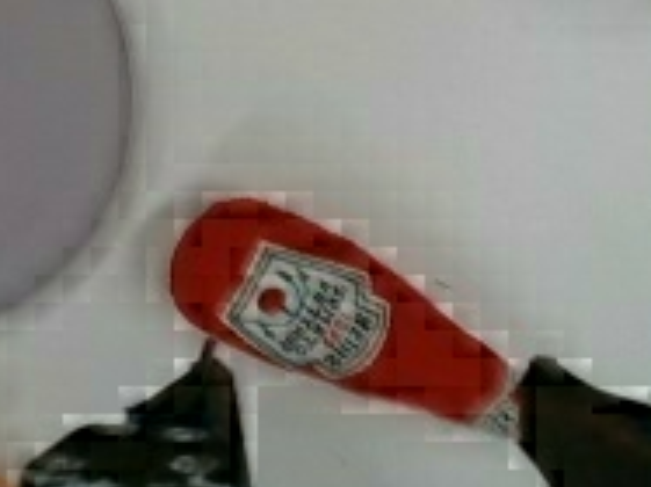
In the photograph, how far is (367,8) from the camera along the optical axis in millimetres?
548

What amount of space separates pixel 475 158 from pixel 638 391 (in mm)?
142

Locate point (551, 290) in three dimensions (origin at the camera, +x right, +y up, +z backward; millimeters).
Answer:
(112, -23, -560)

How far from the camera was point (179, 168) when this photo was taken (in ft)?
1.76

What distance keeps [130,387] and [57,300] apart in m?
0.06

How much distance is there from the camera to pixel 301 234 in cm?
51.6

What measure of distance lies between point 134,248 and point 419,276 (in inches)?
5.66

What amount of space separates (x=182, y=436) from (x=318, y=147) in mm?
421

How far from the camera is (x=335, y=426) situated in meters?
0.55

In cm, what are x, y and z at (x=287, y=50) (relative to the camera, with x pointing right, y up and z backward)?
(-1.9, 9.7, -54.1)

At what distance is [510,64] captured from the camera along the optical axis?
0.56m

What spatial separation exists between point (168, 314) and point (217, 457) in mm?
419

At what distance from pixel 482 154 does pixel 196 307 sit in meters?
0.17

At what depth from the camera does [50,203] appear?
50.9 centimetres

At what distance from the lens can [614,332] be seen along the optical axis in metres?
0.56

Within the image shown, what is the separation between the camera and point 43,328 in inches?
20.77

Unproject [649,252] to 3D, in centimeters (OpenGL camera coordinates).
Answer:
(16.0, -0.4, -56.8)

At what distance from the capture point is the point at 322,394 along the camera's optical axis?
0.55 meters
